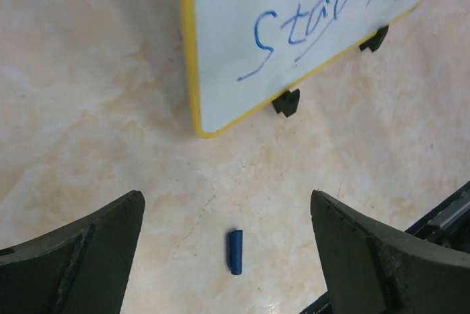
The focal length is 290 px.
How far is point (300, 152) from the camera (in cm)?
31.7
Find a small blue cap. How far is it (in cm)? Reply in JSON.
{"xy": [235, 251], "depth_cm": 27.4}
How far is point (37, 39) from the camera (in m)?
0.216
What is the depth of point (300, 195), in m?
0.317
